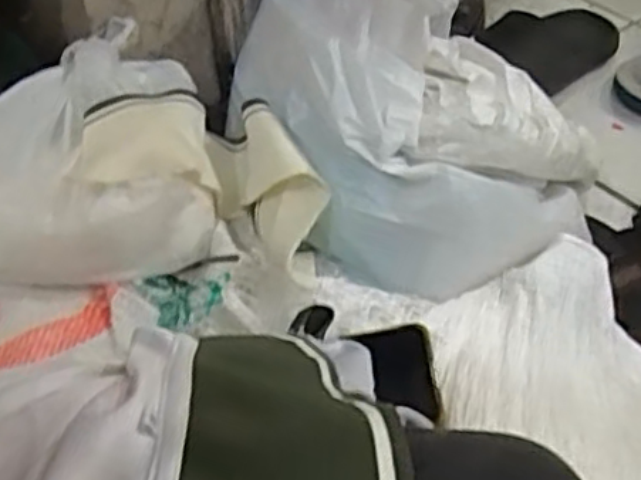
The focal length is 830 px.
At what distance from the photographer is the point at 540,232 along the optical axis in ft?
1.95

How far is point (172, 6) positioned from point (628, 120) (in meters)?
0.50

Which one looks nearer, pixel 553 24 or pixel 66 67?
pixel 66 67

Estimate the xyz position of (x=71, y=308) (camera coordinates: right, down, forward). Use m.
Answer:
(-0.171, 0.045, 0.609)

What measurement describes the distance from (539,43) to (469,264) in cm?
40.7

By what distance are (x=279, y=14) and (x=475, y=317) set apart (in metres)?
0.28

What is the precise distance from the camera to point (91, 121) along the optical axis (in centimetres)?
61.3

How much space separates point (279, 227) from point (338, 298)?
7.2 centimetres

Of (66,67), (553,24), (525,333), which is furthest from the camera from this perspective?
(553,24)

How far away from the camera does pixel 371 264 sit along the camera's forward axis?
607 millimetres

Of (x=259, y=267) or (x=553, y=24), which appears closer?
(x=259, y=267)

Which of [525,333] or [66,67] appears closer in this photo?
[525,333]

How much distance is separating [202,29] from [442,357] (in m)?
0.38

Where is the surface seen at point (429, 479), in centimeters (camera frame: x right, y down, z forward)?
(3.8, 8.0, 29.4)

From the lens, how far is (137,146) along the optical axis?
60.1 centimetres

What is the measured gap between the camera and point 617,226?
749 mm

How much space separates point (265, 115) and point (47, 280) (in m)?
0.19

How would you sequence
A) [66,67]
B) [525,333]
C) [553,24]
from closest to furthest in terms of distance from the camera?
1. [525,333]
2. [66,67]
3. [553,24]

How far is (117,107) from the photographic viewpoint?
61.8 cm

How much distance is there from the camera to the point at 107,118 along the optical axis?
0.61 metres

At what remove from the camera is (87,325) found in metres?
0.60

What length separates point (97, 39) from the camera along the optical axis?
649mm

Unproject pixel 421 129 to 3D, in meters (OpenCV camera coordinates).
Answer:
(0.072, -0.079, 0.586)
